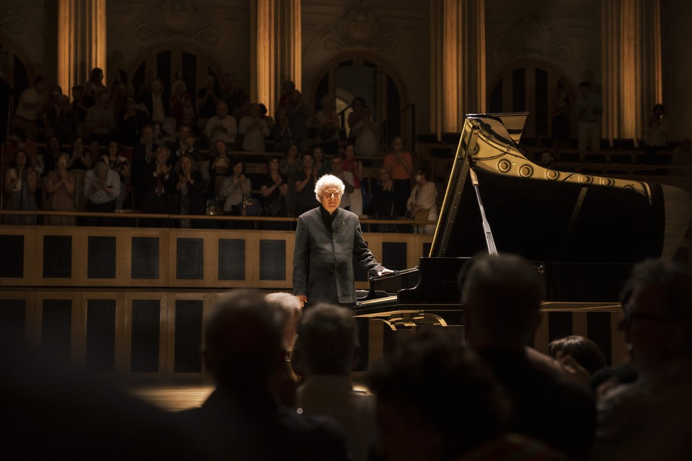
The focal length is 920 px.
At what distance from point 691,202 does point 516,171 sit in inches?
61.7

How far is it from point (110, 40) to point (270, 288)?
843cm

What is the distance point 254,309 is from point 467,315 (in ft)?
1.99

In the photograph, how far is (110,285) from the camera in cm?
1052

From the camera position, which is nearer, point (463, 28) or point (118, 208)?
point (118, 208)

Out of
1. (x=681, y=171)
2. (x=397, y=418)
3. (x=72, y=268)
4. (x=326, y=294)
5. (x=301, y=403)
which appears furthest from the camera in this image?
(x=681, y=171)

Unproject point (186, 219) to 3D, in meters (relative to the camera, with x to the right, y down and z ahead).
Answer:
(-1.90, -0.13, 10.92)

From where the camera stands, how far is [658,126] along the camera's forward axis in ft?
49.1

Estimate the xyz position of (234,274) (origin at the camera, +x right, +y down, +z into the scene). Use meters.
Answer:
(-1.32, 0.52, 10.87)

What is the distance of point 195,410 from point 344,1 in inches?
686

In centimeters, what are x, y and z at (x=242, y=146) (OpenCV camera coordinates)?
(-145, -118, 1289)

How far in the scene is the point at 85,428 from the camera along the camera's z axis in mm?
624

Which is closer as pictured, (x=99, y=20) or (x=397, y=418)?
(x=397, y=418)

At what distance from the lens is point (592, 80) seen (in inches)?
738

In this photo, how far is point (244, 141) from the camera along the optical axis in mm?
12783

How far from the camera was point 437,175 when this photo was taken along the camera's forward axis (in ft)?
45.1

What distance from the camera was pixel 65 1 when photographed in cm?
1643

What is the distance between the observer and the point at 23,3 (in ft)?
55.7

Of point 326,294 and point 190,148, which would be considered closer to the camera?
point 326,294

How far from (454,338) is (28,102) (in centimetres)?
1307

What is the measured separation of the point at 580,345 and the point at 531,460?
224 cm

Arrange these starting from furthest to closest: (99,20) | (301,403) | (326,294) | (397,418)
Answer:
(99,20) > (326,294) > (301,403) > (397,418)

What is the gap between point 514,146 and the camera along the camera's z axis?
7.08 m
